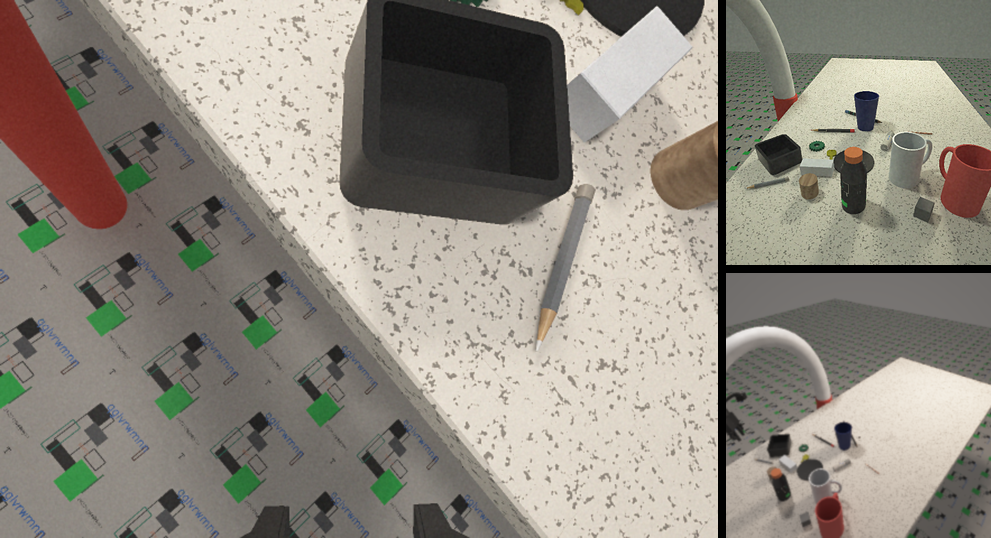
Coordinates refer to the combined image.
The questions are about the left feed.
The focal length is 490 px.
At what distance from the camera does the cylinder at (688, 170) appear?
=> About 24.3 cm
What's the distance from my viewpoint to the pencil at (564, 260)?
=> About 22.9 cm
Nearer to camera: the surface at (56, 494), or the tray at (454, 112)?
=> The tray at (454, 112)
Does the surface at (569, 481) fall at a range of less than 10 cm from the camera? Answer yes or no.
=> No
